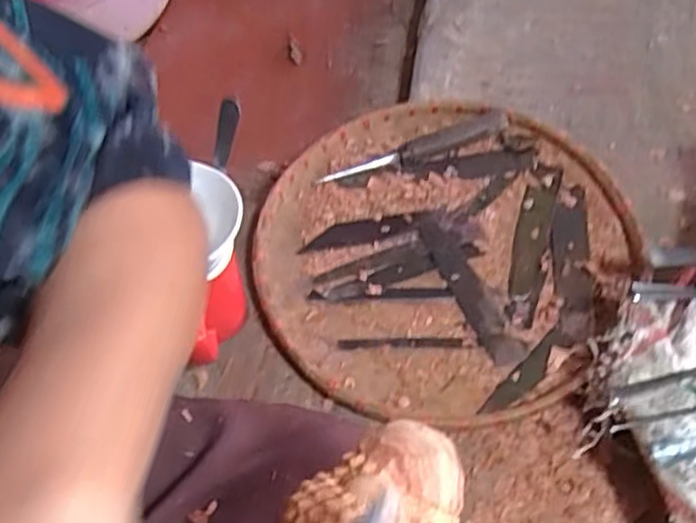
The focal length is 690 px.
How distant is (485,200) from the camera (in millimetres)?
589

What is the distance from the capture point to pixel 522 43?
72.5cm

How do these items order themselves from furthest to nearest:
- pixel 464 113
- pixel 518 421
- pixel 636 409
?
1. pixel 464 113
2. pixel 518 421
3. pixel 636 409

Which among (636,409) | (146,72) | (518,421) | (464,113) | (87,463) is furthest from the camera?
(464,113)

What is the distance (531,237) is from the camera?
1.849 ft

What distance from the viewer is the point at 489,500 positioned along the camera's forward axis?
444mm

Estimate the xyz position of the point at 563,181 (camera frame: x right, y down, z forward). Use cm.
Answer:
(18.3, -6.8, 58.8)

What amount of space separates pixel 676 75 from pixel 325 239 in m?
0.382

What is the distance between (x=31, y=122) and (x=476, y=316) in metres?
0.358

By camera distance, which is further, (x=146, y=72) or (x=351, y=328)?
(x=351, y=328)

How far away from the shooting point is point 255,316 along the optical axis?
54.0 cm

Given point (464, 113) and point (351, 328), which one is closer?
point (351, 328)

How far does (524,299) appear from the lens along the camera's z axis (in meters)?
0.528

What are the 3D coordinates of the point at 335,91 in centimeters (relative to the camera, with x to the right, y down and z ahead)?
(-1.3, -18.8, 76.7)

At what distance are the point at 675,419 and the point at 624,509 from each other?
0.249ft

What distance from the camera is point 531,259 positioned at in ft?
1.805

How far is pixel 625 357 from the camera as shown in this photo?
426 millimetres

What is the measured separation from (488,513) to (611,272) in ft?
0.680

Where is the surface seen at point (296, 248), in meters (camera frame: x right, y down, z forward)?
(-0.043, -0.011, 0.574)

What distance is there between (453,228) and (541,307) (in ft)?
0.327

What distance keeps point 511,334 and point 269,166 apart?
30.9 cm

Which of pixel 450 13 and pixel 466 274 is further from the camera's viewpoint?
pixel 450 13

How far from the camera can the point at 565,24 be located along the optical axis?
731 millimetres
